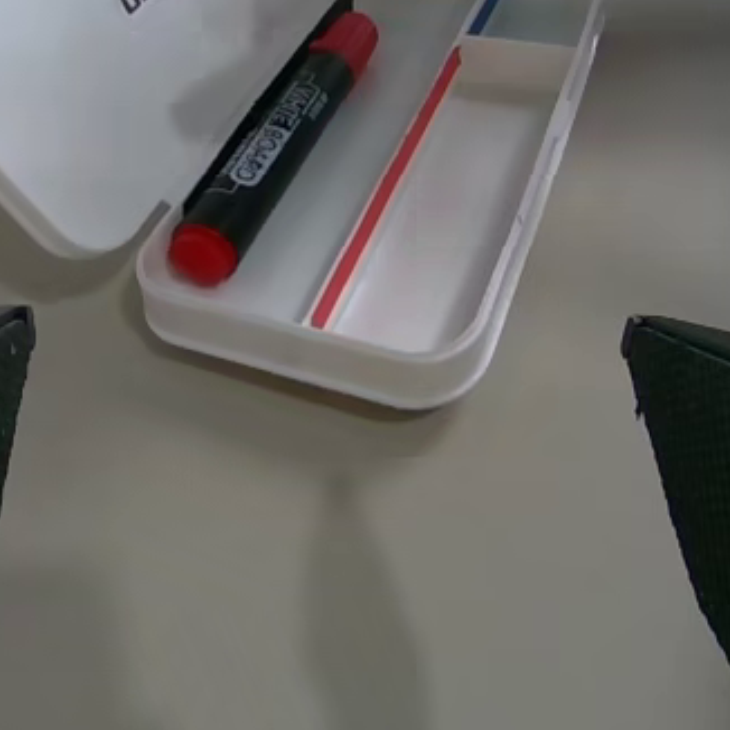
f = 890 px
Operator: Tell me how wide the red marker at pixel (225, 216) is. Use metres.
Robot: 0.017 metres
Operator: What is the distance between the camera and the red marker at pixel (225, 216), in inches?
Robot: 8.9 inches
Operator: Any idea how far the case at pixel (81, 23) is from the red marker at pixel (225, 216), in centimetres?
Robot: 6.1 centimetres
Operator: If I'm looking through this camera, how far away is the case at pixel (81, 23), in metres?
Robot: 0.223 metres
